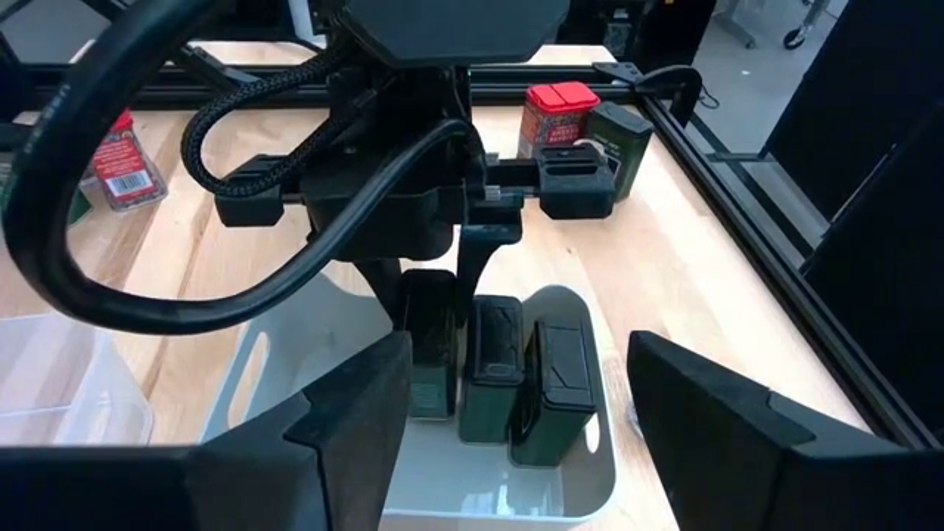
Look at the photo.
Input: Find: distance between gripper tips and the red-capped jar at (562, 102). Use centimetres.
Output: approx. 39.7cm
